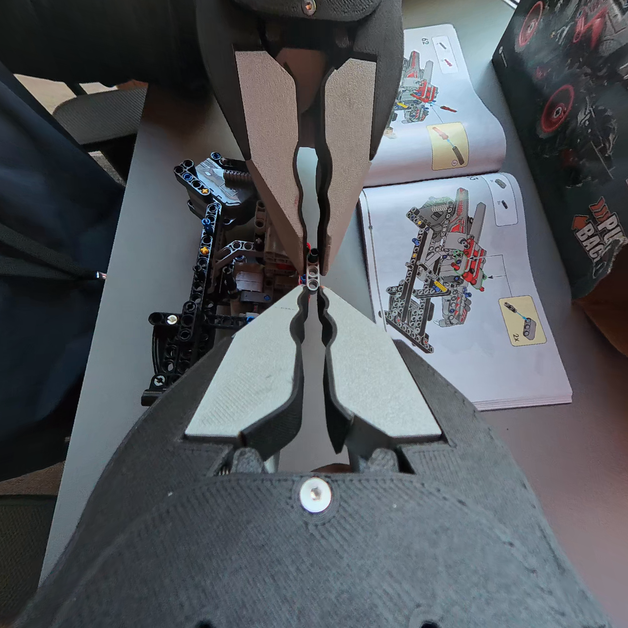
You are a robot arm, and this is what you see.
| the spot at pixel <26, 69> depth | 27cm |
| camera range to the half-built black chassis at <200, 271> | 15cm |
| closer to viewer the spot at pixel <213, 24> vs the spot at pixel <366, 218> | the spot at pixel <213, 24> |
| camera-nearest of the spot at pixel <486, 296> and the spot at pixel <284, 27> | the spot at pixel <284, 27> |
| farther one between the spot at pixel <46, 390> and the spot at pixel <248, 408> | the spot at pixel <46, 390> |
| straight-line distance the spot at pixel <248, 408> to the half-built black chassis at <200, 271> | 11cm |
